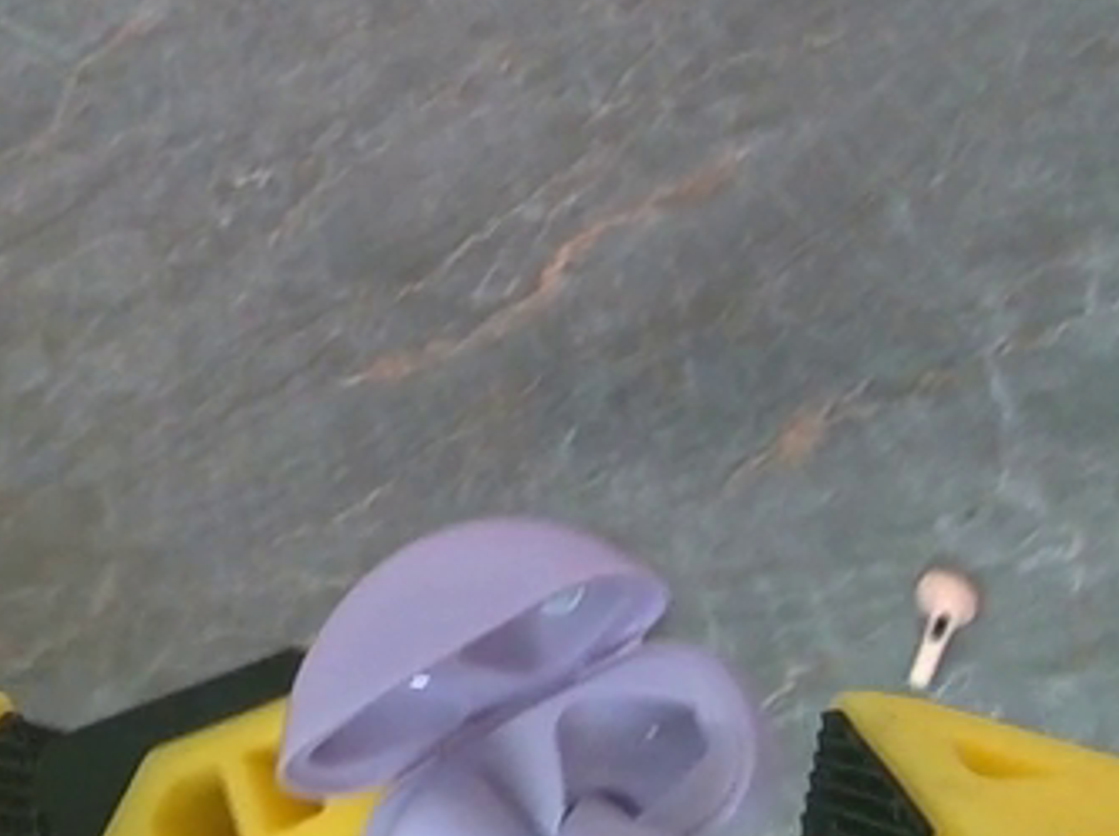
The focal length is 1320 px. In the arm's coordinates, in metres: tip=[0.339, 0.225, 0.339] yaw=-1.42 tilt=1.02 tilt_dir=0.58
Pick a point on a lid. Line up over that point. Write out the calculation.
Lid: at (485, 612)
Where the gripper would land: (718, 786)
Offset right in the image ≈ -0.016 m
Offset up in the image ≈ 0.017 m
Image right, in the arm's axes = (cos(yaw), sin(yaw)) = (cos(-1.42), sin(-1.42)) = (0.150, -0.989)
Image up, in the arm's axes = (-sin(yaw), cos(yaw)) = (0.989, 0.150)
Move = offset right · image right + offset up · image up = -0.016 · (0.150, -0.989) + 0.017 · (0.989, 0.150) = (0.014, 0.018) m
Goal = tip + move = (0.339, 0.225) + (0.014, 0.018) = (0.353, 0.243) m
Length of the move = √(0.014² + 0.018²) = 0.023 m
Lined up before the move (within 0.02 m)? 0.023 ≥ 0.02, so no
